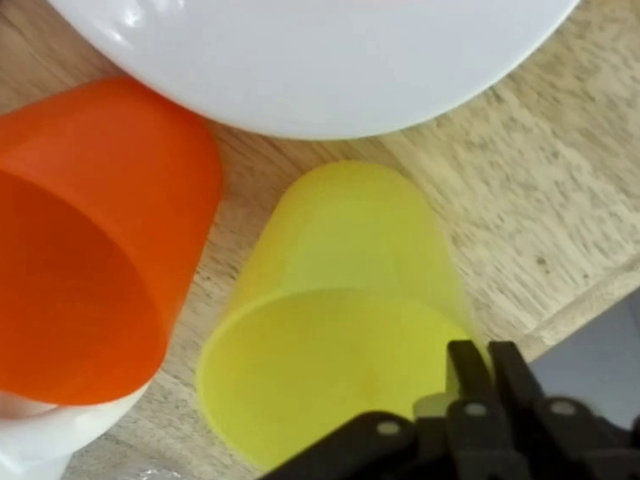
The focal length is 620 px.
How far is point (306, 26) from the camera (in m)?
0.176
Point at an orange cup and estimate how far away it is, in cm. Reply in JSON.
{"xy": [31, 224], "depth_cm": 19.4}
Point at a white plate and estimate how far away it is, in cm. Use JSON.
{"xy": [308, 69], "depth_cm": 17.8}
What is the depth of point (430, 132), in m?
0.200
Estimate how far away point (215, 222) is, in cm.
23.1
